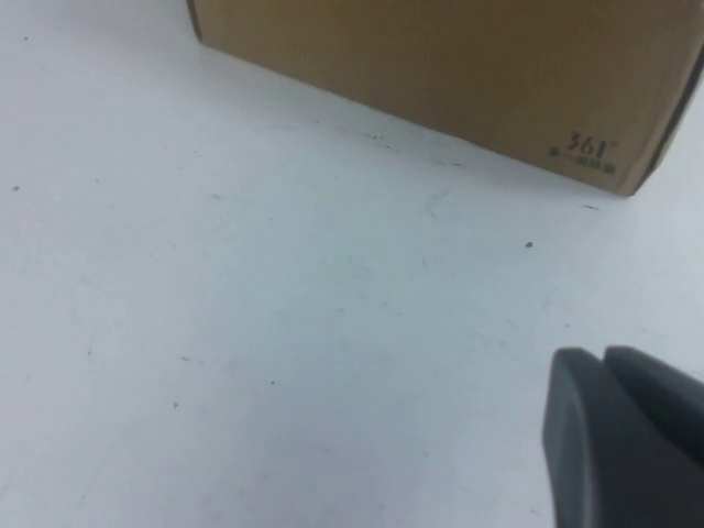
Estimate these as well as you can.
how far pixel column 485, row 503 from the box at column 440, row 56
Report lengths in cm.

24.1 centimetres

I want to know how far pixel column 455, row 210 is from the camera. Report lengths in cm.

38.2 centimetres

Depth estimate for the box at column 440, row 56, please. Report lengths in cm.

37.8 centimetres

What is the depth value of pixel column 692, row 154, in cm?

40.6 centimetres

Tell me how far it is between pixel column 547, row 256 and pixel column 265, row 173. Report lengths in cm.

17.3 centimetres

